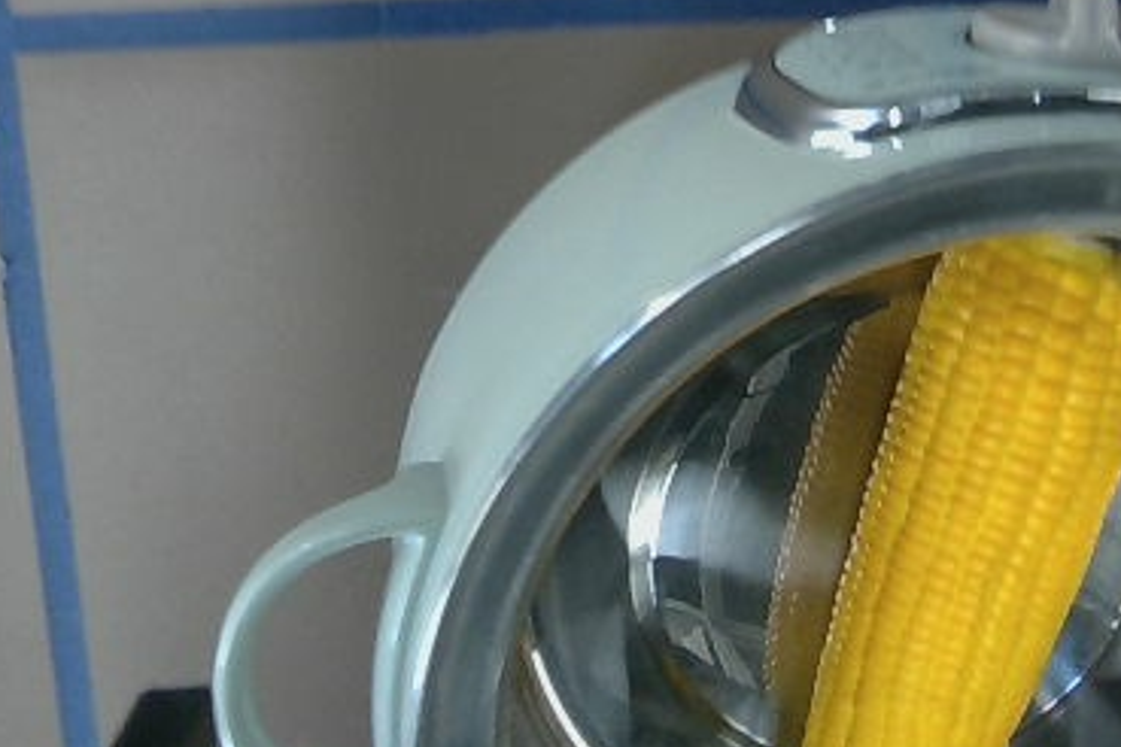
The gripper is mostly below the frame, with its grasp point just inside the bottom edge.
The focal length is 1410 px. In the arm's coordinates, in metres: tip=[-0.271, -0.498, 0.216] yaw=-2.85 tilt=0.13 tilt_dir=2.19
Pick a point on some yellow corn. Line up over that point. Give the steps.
Yellow corn: pixel (1040, 332)
Spot straight below the gripper: (577, 440)
Error right in the image ≈ 0.097 m
Error up in the image ≈ 0.003 m
Image right, in the arm's axes = (cos(yaw), sin(yaw)) = (cos(-2.85), sin(-2.85)) = (-0.958, -0.287)
Image up, in the arm's axes = (-sin(yaw), cos(yaw)) = (0.287, -0.958)
Move = error right × image right + error up × image up = 0.097 × (-0.958, -0.287) + 0.003 × (0.287, -0.958) = (-0.092, -0.031) m
Target = tip + move = (-0.271, -0.498) + (-0.092, -0.031) = (-0.363, -0.529) m
Distance to move = √((-0.092)² + (-0.031)²) = 0.097 m
Lined up before the move (within 0.02 m)? 0.097 ≥ 0.02, so no
